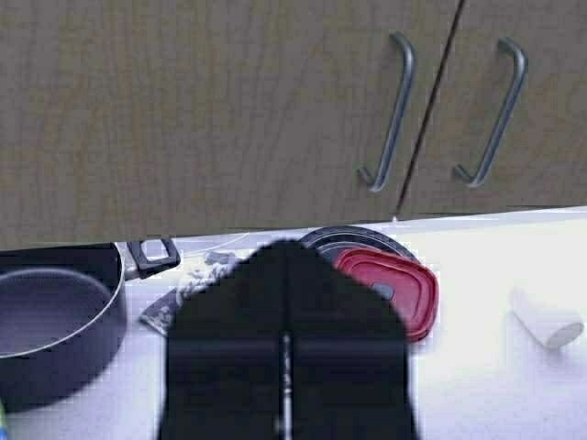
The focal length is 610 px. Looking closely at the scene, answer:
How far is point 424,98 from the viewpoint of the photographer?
35.9 cm

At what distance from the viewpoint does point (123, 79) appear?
0.974 ft

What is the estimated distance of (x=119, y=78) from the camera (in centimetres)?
29.6

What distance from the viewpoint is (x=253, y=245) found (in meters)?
0.826

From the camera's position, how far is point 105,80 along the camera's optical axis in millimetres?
294

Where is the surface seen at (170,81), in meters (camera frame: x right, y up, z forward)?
(-0.062, 0.078, 0.301)

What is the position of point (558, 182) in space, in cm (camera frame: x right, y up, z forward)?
(19.7, 4.1, 45.0)

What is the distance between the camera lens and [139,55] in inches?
11.53

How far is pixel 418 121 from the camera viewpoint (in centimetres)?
36.5

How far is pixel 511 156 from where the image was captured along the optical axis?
41.8 cm

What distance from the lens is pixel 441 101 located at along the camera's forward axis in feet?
1.187
